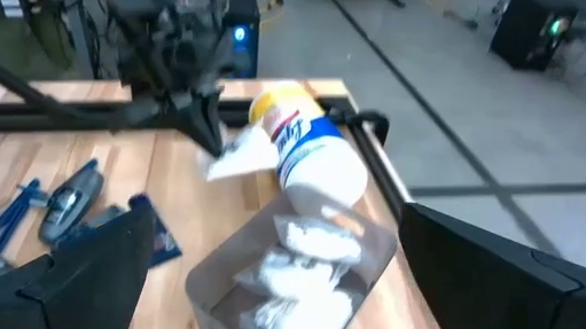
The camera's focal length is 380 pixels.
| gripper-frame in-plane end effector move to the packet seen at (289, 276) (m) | 0.029 to the right, 0.185 down |
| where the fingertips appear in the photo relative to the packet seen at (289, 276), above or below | above |
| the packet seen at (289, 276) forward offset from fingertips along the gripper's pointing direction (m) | 0.215 |
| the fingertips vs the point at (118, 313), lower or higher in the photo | higher |
